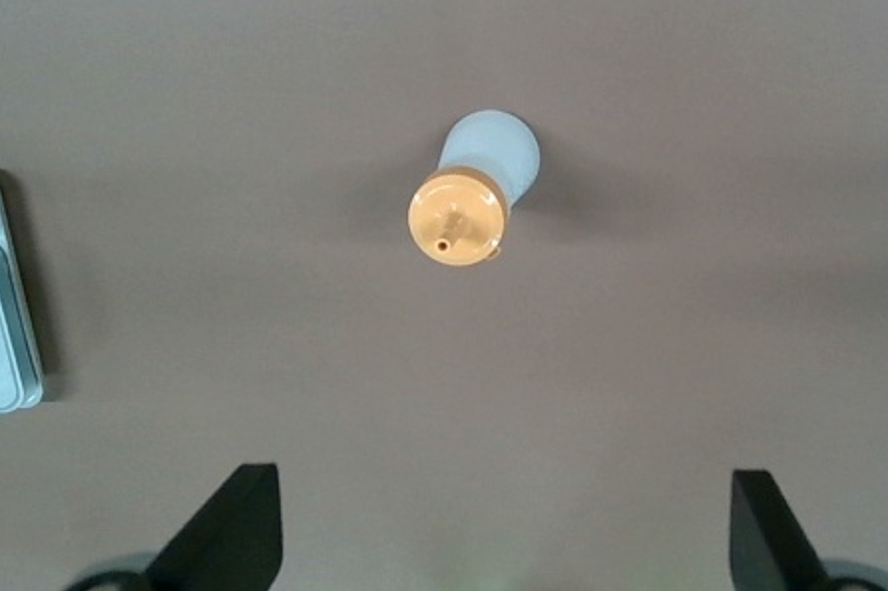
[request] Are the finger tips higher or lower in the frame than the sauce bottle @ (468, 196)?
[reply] lower
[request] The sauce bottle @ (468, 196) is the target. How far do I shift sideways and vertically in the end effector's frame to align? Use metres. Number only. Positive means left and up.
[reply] [0.037, 0.036]
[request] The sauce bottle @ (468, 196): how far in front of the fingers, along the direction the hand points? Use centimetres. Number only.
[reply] 25.7
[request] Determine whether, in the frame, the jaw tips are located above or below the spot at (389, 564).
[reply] above
